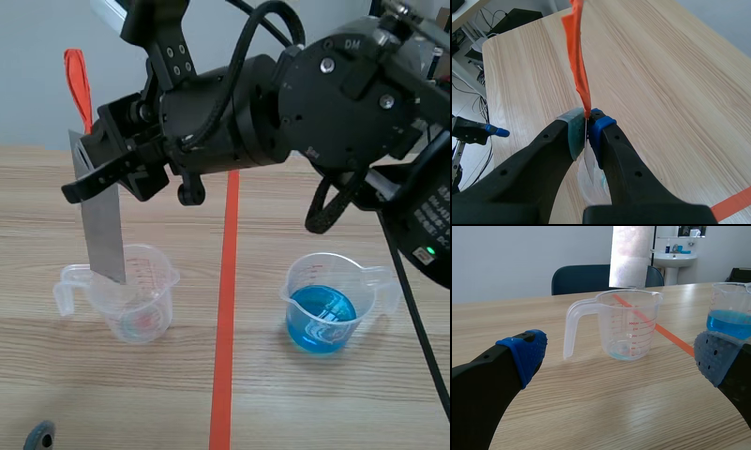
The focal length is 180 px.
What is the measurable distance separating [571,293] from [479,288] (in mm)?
694

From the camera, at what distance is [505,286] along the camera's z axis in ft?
3.492

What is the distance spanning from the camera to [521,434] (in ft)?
0.546

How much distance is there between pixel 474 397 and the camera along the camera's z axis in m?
0.063

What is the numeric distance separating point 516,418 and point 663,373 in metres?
0.181

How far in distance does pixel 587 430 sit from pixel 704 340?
0.429 ft

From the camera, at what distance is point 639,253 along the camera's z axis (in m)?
0.207

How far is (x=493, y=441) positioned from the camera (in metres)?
0.159

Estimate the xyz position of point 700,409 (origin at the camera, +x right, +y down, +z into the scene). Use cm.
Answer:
(10.3, 7.2, 19.2)

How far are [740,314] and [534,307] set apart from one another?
1.481 feet

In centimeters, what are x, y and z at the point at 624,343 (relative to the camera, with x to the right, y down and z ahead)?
(2.8, 0.3, 24.4)

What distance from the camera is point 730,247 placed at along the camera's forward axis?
1.602 m

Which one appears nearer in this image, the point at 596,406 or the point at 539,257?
the point at 596,406

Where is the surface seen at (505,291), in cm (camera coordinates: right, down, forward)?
(-57.2, -29.6, 107.3)

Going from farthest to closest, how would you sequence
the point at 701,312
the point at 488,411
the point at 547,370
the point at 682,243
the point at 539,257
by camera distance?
the point at 682,243, the point at 539,257, the point at 701,312, the point at 547,370, the point at 488,411

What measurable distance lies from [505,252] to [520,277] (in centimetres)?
14.1

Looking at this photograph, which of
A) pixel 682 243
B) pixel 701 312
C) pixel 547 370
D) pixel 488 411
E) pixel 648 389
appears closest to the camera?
pixel 488 411

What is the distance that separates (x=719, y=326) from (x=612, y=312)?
0.217 metres

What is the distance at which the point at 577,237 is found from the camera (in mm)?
1066

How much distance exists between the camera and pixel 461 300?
1026 millimetres

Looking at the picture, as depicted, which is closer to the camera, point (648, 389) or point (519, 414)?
point (519, 414)

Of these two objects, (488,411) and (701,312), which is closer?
(488,411)

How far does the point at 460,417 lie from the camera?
0.058m
